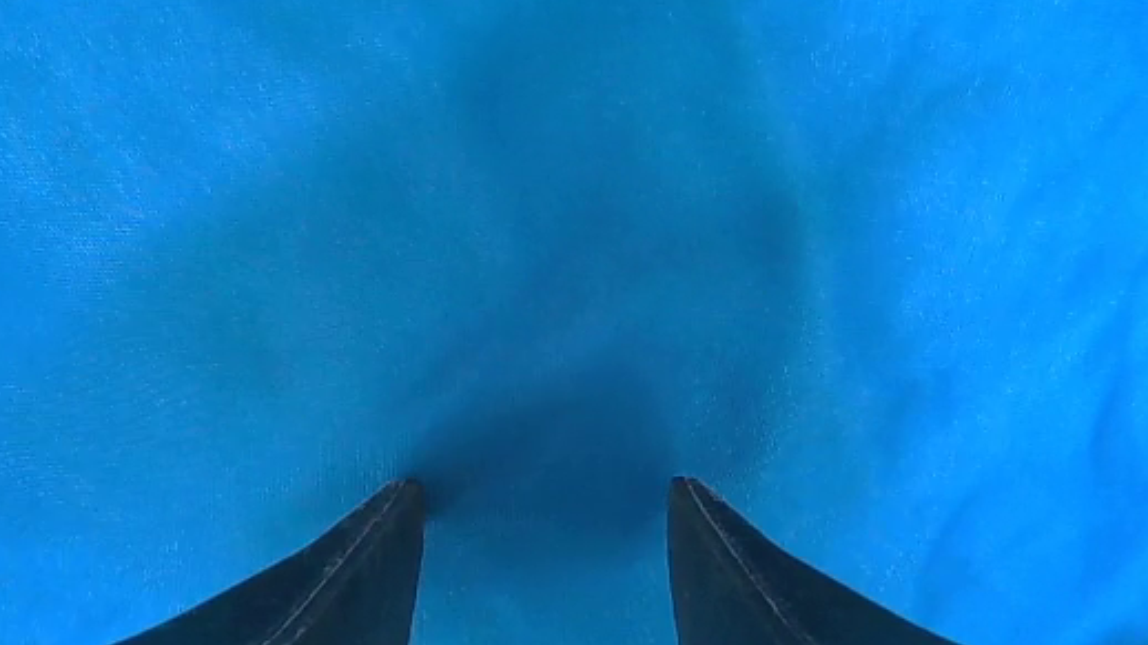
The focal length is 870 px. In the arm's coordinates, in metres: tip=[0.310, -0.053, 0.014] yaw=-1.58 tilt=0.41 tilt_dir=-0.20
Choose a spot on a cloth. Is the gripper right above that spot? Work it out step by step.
Cloth: pixel (537, 180)
Where the gripper would land: (541, 492)
Offset right in the image ≈ 0.000 m
Offset up in the image ≈ 0.054 m
Image right, in the arm's axes = (cos(yaw), sin(yaw)) = (cos(-1.58), sin(-1.58)) = (-0.009, -1.000)
Image up, in the arm's axes = (-sin(yaw), cos(yaw)) = (1.000, -0.009)
Move = offset right × image right + offset up × image up = 0.000 × (-0.009, -1.000) + 0.054 × (1.000, -0.009) = (0.054, 0.000) m
Target = tip + move = (0.310, -0.053) + (0.054, 0.000) = (0.364, -0.053) m
Length of the move = √(0.054² + 0.000²) = 0.054 m
Lined up (within 0.02 m)? 0.054 ≥ 0.02, so no
